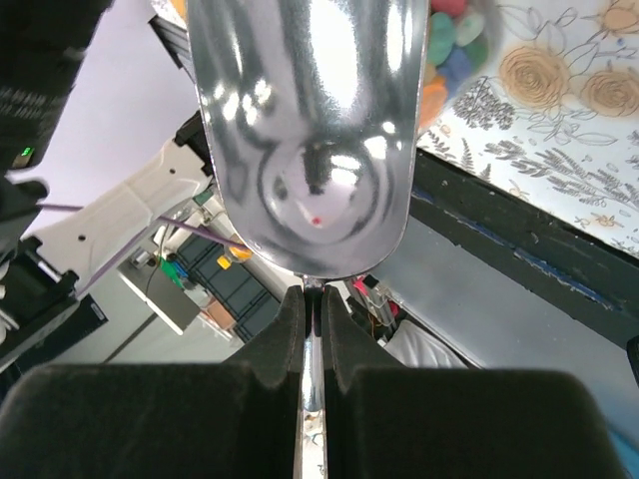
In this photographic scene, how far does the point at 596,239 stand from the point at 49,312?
466 mm

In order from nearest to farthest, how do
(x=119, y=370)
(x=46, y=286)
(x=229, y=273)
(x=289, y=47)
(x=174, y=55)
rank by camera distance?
(x=119, y=370)
(x=289, y=47)
(x=46, y=286)
(x=174, y=55)
(x=229, y=273)

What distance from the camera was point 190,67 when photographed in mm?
713

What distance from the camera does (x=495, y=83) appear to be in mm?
241

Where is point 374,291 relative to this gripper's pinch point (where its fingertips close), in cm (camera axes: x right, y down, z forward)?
(12.7, 9.0, 74.6)

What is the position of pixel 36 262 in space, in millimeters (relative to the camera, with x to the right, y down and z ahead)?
(-269, 18, 368)

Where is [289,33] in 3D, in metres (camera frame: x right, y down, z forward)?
(-0.007, -0.048, 0.089)

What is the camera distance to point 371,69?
94mm

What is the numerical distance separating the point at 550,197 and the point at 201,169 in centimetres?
37.6

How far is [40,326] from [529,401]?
0.428 metres

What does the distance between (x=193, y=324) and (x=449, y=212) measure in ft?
9.531

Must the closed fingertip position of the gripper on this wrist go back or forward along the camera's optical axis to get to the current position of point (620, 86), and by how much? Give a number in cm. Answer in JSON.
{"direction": "forward", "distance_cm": 3.9}

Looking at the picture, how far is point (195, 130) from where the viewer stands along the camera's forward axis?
1.592ft

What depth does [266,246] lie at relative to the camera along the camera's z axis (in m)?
0.121

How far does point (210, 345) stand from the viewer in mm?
2893

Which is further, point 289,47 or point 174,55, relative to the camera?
point 174,55

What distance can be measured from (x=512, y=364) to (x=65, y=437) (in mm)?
688

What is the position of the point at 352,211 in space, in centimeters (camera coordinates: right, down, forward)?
(1.0, -1.0, 11.6)

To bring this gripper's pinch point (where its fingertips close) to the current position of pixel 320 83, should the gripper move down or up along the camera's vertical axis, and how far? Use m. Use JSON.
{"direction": "up", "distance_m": 0.059}

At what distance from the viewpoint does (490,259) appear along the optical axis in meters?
0.409

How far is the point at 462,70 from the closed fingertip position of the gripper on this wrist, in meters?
0.150

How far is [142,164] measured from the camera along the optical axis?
2.595 ft

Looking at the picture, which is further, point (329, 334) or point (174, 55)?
point (174, 55)

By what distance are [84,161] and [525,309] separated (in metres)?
0.749

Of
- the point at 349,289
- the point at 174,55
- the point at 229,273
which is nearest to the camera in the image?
the point at 174,55

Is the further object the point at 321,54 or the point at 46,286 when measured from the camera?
the point at 46,286

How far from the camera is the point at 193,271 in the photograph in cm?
290.1
